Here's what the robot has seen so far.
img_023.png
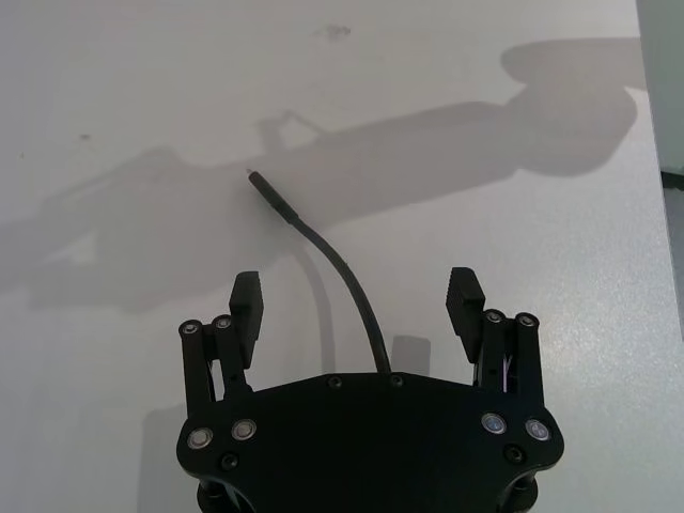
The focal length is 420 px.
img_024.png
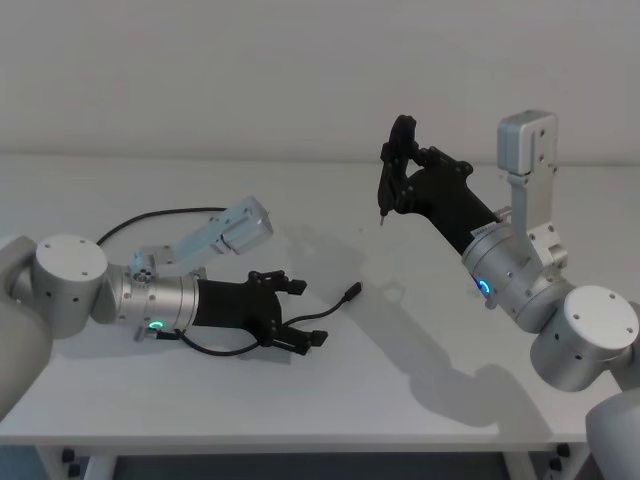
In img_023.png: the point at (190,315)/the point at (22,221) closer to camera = the point at (190,315)
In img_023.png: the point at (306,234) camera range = 22 centimetres
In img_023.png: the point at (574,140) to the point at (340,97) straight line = 14 centimetres
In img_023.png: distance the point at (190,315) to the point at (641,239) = 22 centimetres
